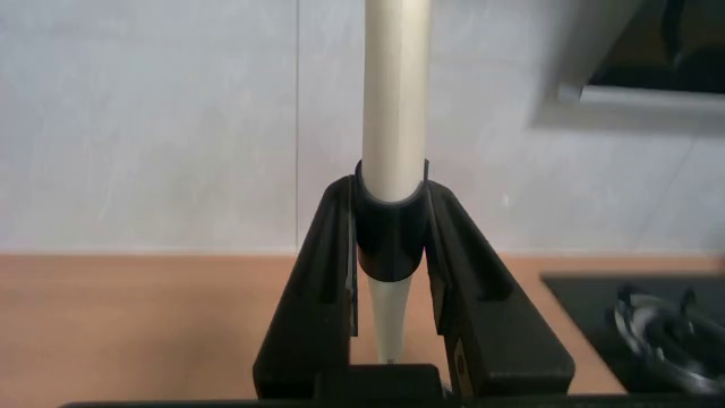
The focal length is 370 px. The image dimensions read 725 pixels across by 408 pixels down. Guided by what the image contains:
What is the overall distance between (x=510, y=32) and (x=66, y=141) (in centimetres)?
74.3

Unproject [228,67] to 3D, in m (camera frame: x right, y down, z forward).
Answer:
(-0.206, -0.216, 0.559)

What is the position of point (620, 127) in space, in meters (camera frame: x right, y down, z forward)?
(0.490, -0.153, 0.688)

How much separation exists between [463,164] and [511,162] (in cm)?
9.5

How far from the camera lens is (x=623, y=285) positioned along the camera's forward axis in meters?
0.788

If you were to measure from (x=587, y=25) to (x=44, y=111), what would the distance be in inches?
34.46

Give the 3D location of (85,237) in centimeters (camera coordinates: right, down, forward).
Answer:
(-53.5, 5.7, 69.8)

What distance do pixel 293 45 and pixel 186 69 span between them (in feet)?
0.555

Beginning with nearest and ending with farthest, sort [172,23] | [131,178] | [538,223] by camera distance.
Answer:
[172,23] < [131,178] < [538,223]

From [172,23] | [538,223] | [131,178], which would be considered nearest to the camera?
[172,23]

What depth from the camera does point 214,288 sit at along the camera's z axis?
61.9cm

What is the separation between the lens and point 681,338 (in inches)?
25.30

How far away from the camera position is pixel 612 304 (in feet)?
2.378

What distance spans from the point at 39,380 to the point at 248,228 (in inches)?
14.67

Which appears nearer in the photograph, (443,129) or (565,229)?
(443,129)

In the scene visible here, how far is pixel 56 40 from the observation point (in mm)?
518

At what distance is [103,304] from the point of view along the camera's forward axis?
0.560 m

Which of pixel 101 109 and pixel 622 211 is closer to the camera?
pixel 101 109

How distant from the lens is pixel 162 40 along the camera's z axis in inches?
20.88

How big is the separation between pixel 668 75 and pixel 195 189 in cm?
79.2

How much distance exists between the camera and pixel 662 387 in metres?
0.564

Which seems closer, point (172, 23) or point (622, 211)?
point (172, 23)

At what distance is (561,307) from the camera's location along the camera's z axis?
2.292ft
